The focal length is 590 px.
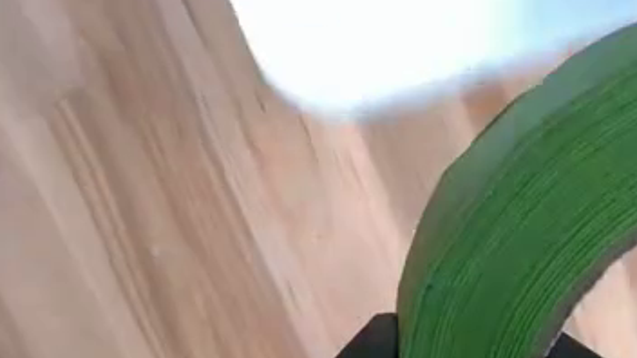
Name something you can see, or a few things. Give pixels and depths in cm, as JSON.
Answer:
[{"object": "green tape", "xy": [579, 221], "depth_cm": 7.4}]

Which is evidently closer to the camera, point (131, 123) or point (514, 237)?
point (514, 237)

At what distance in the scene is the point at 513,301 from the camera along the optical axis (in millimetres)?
77

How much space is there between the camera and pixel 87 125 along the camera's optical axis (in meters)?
0.262

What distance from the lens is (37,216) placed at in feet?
0.888

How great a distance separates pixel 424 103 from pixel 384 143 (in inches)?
0.92

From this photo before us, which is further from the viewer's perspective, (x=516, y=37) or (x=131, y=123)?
(x=131, y=123)

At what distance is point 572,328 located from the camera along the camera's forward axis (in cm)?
24.9

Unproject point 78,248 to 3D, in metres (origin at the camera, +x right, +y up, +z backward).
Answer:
(-0.102, -0.031, -0.271)

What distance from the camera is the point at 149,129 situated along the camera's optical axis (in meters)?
0.260

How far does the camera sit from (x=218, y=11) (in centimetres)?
25.0

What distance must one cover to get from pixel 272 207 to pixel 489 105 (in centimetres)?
10.2

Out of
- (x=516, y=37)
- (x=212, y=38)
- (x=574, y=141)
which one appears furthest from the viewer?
(x=212, y=38)

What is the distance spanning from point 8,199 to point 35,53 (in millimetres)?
63

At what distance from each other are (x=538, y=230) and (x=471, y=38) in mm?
172

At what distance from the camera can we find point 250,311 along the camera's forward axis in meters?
0.267

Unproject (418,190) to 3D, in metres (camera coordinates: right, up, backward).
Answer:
(0.043, -0.005, -0.250)

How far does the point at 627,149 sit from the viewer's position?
0.071 metres
